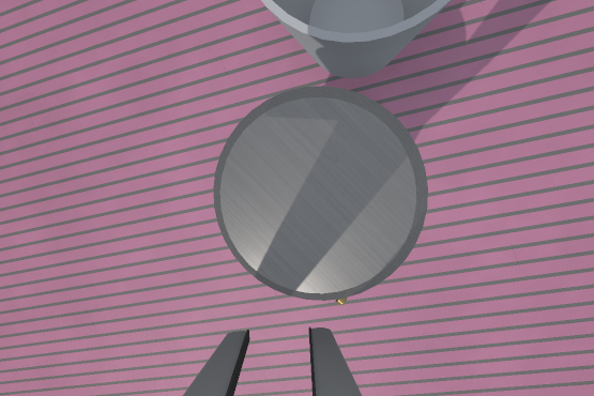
Prompt: If the gripper moves 40 mm in the direction it points, is it still short of the cup, or not? Write 1 for yes and 0 for no.
Response: 1

Prompt: Relative to the claw's center line in the wrist camera, how far up or down is the can? Reply in plain English.
Response: A correction of 52 mm up.

Prompt: What is the full left/right, up/down, forward/back move of the jaws toward pixel (181, 95)? Reply in plain English.
Response: Roughly 77 mm to the left, 110 mm up and 123 mm forward.

Prompt: In order to align with the can, should the arm translate left or right? Reply in plain English.
Response: Easy: right.

Prompt: What's the planar correction from the current tool axis to pixel (94, 169)? Reply in plain English.
Response: 151 mm to the left and 58 mm up should do it.

Prompt: Figure out whether the cup lies left or right of the hand. Reply in plain English.
Response: Right, that's it.

Prompt: Lateral offset direction of pixel (519, 69) relative to the TCP: left or right? Reply in plain English.
Response: It's right for pixel (519, 69).

Prompt: vertical offset of the cup from the tool axis in the end effector's frame? Reply in plain English.
Response: Moving 161 mm up aligns it.

